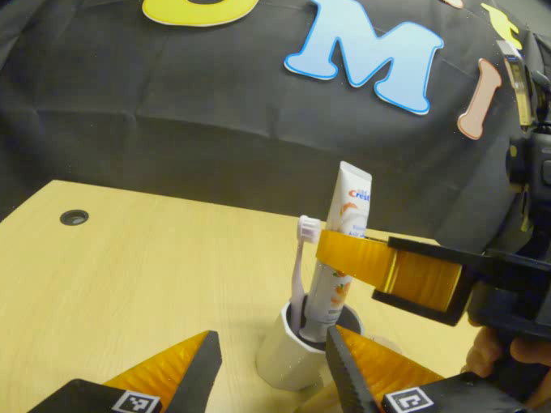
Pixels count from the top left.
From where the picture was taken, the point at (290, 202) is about 0.664 metres away.
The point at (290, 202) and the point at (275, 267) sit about 0.256 metres from each other.
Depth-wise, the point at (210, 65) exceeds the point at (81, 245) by 0.116 metres.
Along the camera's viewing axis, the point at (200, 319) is 0.295 metres out.
